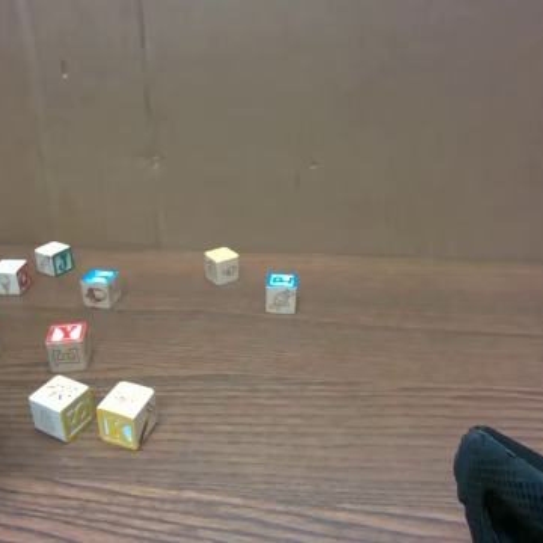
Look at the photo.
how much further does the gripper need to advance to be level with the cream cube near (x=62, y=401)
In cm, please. 19.5cm
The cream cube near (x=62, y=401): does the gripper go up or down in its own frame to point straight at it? down
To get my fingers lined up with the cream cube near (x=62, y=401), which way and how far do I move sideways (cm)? 11.2cm to the left
